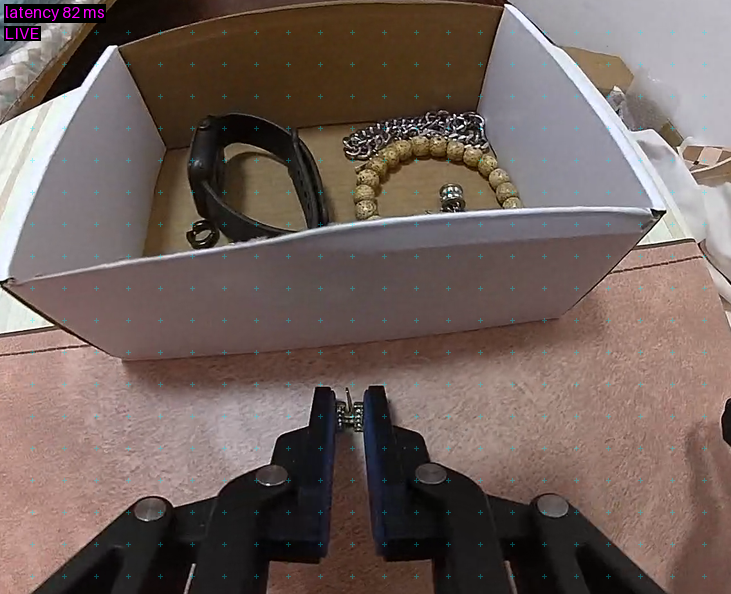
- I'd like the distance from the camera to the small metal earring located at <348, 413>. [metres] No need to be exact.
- The small metal earring located at <348, 413> sits about 0.13 m away.
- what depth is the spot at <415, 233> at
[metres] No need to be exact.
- I'd say 0.08 m.
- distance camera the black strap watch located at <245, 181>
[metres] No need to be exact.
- About 0.17 m from the camera.
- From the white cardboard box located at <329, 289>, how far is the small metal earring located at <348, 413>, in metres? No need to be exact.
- Around 0.05 m.
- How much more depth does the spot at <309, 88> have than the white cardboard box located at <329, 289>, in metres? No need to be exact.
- By about 0.07 m.
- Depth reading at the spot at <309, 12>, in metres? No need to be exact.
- I'd say 0.13 m.
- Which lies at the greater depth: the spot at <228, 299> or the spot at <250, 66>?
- Probably the spot at <250, 66>.
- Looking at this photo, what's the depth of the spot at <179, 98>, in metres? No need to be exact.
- 0.15 m from the camera.
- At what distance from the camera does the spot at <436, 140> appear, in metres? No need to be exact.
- About 0.17 m from the camera.
